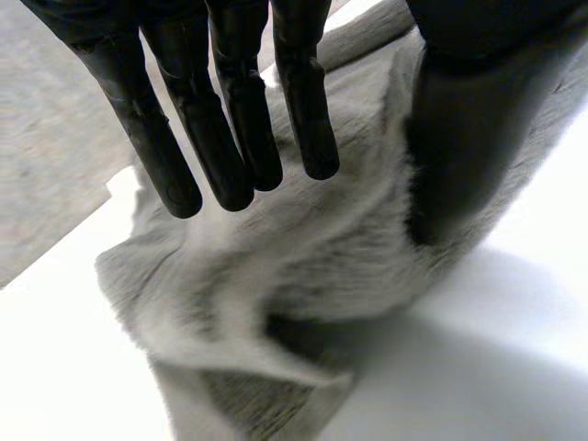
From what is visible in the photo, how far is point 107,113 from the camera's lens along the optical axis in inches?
22.01

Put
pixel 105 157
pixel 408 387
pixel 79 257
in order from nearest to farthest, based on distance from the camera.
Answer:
pixel 408 387 → pixel 79 257 → pixel 105 157

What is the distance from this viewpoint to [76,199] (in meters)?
0.547

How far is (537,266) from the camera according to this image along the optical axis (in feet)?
0.879

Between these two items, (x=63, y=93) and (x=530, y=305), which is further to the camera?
(x=63, y=93)

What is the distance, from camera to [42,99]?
509 millimetres

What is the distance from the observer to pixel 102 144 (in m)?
0.560

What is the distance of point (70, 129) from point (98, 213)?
13.1 centimetres

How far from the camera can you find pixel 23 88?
0.495m

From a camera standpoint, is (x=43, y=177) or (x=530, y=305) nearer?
(x=530, y=305)

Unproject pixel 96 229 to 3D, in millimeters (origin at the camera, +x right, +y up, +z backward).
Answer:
(-282, -8, -508)

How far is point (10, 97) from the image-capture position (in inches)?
19.23

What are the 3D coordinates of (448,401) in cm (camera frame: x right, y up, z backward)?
(10.0, -11.6, -23.3)

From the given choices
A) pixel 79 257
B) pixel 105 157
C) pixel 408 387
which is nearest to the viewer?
pixel 408 387

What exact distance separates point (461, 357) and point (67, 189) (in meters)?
0.562

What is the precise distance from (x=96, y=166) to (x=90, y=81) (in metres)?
0.128

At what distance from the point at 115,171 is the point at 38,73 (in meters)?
0.163

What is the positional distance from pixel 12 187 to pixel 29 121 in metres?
0.096

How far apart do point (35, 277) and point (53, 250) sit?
0.056 metres

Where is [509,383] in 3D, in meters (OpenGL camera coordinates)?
(0.137, -0.102, -0.228)

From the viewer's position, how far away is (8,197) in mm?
499

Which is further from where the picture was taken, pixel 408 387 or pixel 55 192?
pixel 55 192

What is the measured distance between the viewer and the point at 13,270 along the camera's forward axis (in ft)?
1.682
